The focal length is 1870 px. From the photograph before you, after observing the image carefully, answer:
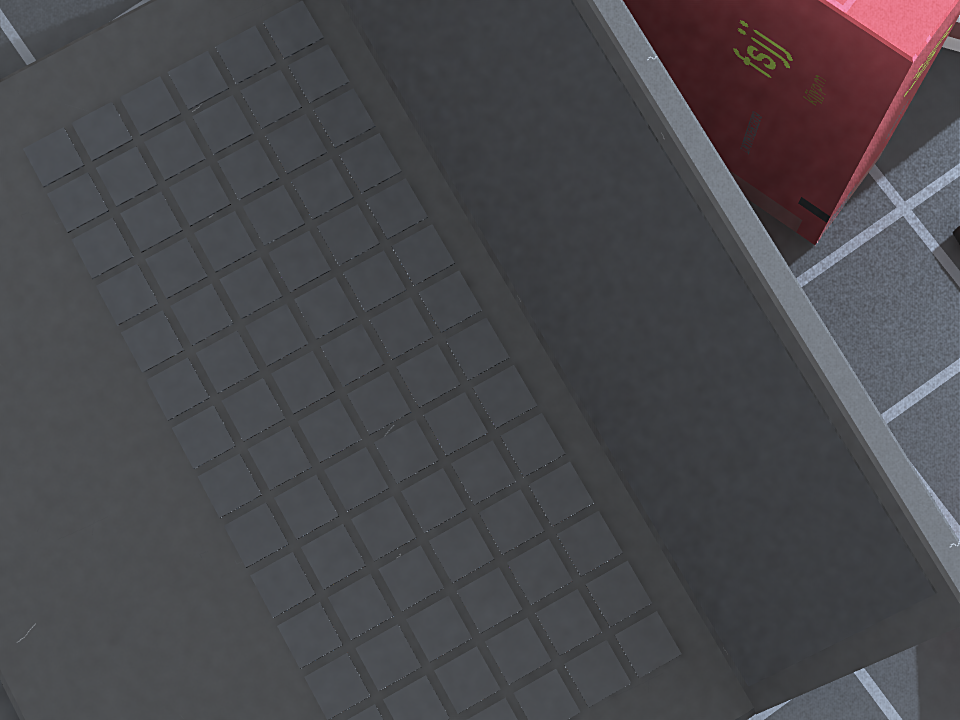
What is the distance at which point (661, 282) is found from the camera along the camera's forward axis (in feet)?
1.632

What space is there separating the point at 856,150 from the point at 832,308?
101 mm

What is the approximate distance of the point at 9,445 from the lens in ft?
2.068

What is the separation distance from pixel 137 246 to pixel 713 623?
9.20 inches

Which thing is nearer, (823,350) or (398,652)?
(823,350)

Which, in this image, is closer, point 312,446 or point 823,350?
point 823,350

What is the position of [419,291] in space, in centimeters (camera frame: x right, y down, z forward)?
(-2.1, -2.3, 63.8)

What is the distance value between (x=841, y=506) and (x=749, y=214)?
76mm

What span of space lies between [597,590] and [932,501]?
0.203 metres

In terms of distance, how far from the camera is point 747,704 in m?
0.605

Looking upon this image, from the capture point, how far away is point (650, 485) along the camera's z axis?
0.593 meters

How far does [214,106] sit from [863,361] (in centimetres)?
24.2

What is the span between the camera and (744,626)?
0.572 m

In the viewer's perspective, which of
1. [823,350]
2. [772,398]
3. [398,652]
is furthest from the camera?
[398,652]

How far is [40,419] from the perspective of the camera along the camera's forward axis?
632 mm

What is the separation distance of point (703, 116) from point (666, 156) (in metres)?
0.165

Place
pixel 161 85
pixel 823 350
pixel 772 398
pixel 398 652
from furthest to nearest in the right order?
pixel 161 85, pixel 398 652, pixel 772 398, pixel 823 350

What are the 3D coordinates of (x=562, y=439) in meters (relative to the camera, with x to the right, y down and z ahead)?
(0.028, 0.027, 0.626)

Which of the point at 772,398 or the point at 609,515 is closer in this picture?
the point at 772,398

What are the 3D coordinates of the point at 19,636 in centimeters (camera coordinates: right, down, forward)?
(-15.2, 9.1, 61.6)

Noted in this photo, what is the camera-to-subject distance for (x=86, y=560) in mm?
621

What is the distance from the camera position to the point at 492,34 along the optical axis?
1.733ft

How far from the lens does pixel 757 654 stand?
0.573 metres
